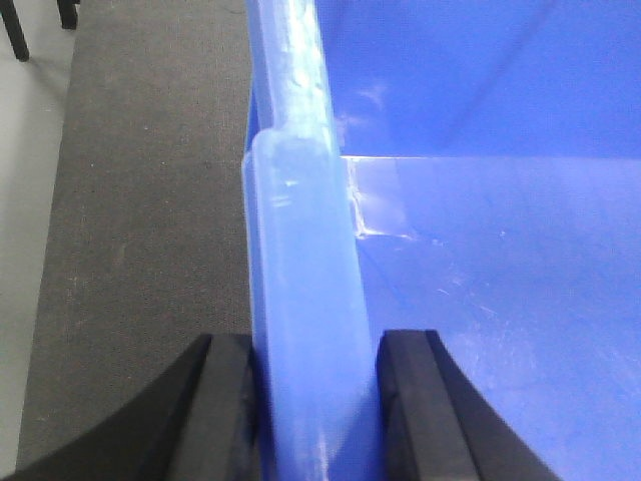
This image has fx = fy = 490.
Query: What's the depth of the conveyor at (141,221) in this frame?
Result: The camera is 0.397 m from the conveyor at (141,221).
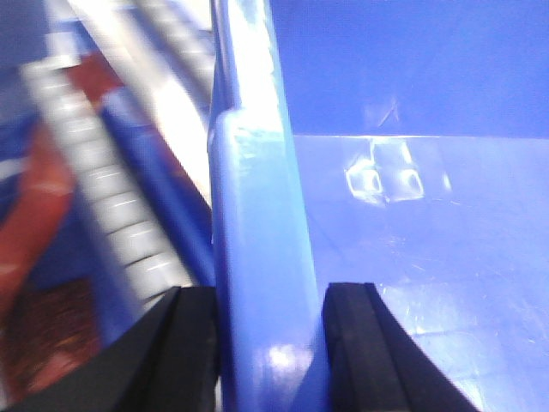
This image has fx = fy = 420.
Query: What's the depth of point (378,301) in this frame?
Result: The camera is 0.095 m from point (378,301).
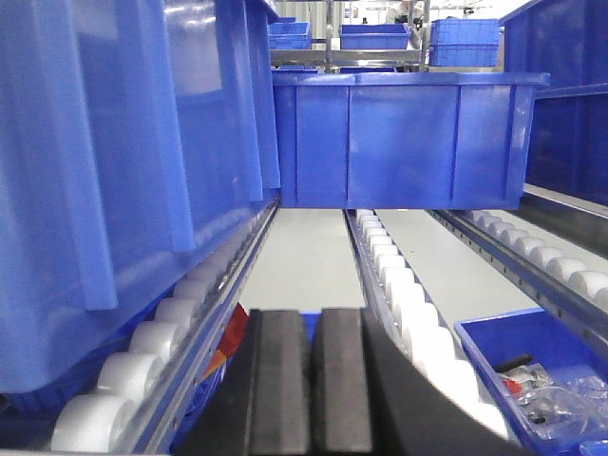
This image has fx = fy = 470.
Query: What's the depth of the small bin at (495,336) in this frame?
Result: The camera is 1.072 m from the small bin at (495,336).
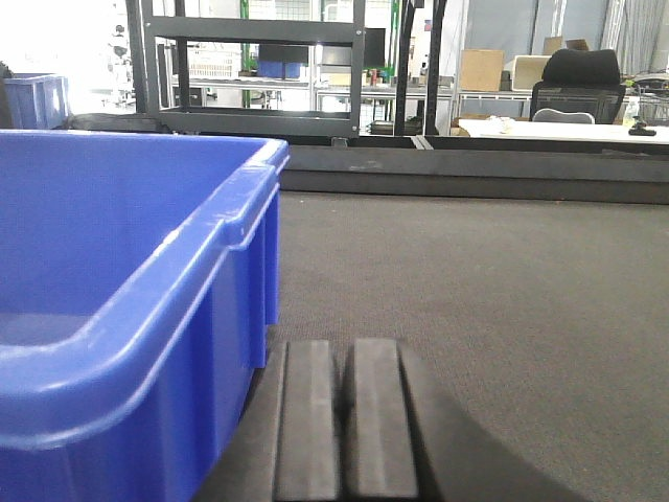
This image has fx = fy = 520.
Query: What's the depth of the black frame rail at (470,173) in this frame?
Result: The camera is 0.964 m from the black frame rail at (470,173).
